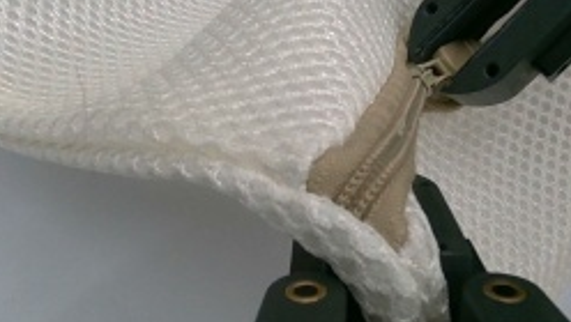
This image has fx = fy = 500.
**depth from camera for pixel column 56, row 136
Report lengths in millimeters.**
95 mm.

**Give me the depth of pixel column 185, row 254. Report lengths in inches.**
5.2 in.

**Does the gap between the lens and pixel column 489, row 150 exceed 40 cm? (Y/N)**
N.

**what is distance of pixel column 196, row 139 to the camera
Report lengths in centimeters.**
8.1 cm.

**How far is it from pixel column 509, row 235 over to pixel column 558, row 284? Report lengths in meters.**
0.022 m.

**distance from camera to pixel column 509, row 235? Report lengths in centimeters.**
14.7 cm.

